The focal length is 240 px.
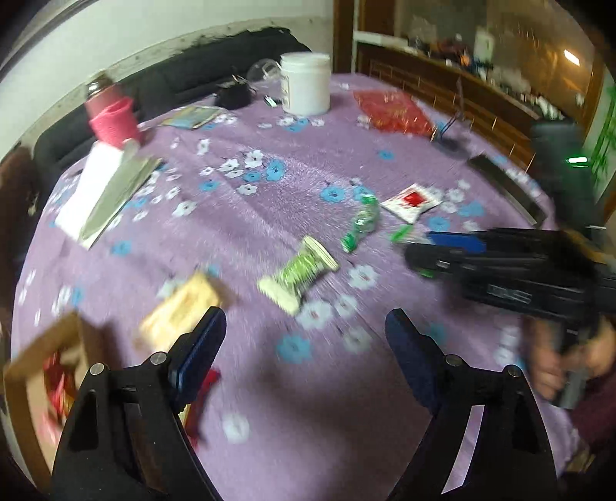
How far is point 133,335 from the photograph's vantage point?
15.2 centimetres

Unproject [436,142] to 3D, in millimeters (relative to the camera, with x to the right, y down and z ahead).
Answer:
(218, -183, 321)

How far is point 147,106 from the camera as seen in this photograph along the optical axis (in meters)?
0.867

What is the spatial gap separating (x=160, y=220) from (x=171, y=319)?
0.121 metres

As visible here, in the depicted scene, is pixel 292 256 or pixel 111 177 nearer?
pixel 292 256

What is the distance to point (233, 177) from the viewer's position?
0.251 metres

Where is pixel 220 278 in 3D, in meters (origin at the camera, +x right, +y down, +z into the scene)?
(-0.069, 0.021, 0.185)

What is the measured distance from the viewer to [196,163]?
27.8 cm

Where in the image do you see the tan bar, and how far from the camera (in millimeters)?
(181, 308), 158 millimeters

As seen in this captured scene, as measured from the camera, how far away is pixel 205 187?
0.804ft

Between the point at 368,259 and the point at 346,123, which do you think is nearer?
the point at 368,259

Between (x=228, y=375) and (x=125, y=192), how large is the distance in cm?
27.4

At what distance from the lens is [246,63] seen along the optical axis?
1.011 metres

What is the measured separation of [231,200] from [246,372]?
165mm

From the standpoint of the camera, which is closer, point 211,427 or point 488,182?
point 211,427

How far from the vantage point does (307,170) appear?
0.241 m

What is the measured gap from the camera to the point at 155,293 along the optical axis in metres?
0.174

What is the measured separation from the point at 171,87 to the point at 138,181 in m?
1.095
